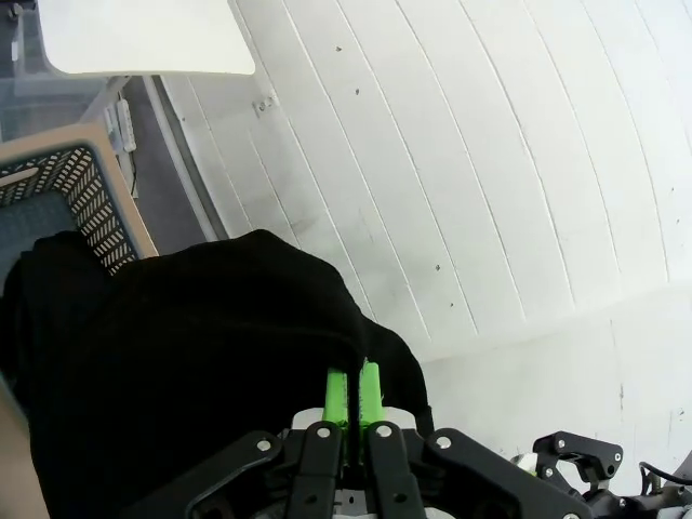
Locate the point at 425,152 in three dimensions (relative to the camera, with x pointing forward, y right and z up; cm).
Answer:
(130.3, 27.9, 37.9)

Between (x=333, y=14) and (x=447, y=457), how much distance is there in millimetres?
1499

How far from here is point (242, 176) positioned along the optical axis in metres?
1.669

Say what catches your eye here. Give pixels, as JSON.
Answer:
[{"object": "black cloth", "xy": [195, 357]}]

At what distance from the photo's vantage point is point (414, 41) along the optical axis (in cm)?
117.0

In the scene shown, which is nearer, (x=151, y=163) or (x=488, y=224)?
(x=488, y=224)

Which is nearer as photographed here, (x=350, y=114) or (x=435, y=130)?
(x=435, y=130)

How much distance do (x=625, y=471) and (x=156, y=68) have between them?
7.573 feet

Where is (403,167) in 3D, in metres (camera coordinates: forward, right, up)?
(1.354, 0.209, 0.339)

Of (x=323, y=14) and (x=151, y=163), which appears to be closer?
(x=323, y=14)

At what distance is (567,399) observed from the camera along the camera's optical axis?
1357 mm

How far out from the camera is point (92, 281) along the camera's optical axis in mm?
366

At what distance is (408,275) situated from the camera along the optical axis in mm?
1490

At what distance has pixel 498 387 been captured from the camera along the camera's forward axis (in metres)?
1.481

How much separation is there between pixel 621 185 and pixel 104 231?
140.0cm

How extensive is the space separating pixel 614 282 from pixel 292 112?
1.377 meters

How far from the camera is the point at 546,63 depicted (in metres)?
1.025

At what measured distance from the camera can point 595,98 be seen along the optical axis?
100.3 centimetres
